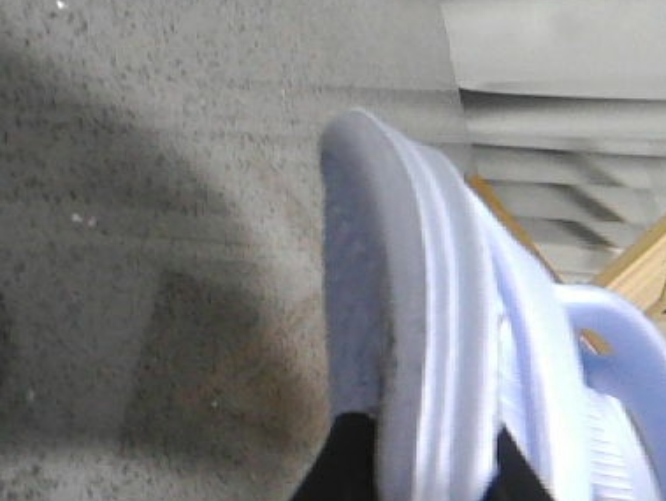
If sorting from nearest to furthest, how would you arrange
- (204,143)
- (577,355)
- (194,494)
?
(577,355)
(204,143)
(194,494)

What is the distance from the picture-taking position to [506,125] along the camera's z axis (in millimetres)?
989

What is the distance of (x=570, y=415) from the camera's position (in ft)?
0.480

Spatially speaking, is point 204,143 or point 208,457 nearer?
point 204,143

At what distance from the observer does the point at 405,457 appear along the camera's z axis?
0.093 metres

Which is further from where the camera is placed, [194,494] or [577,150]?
[577,150]

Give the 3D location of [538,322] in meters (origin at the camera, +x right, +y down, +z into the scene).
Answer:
(0.036, 0.013, 0.150)

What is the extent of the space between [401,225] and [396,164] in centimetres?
1.4

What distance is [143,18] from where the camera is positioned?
0.293 metres

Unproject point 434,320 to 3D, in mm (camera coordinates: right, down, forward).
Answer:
(12, 8, 100)

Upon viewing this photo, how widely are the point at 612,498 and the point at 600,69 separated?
2.123 feet

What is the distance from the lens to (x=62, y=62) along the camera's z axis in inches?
10.03

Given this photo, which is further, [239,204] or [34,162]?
[239,204]

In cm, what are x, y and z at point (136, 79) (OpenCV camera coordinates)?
(-6.4, -5.6, 29.2)

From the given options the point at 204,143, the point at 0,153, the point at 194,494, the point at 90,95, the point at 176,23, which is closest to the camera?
the point at 0,153

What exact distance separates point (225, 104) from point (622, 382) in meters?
0.200

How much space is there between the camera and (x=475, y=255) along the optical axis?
0.108 meters

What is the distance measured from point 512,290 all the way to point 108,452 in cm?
19.0

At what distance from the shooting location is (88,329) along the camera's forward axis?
28.0 cm

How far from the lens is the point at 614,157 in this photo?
1029 millimetres

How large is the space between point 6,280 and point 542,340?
154 mm

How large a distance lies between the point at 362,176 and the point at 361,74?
16.79 inches

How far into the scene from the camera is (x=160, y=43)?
0.304 meters
